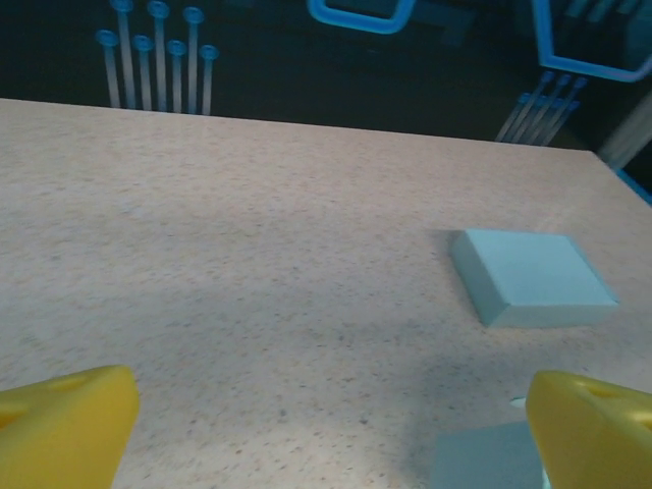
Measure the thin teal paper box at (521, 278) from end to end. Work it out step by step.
True size ≈ 16.1 cm
Edge pixels: (461, 277), (603, 281)
Apparent size = √((603 - 461)² + (281 - 277)²) = 142 px
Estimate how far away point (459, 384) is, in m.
0.355
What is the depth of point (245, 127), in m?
0.541
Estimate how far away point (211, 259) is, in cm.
37.9
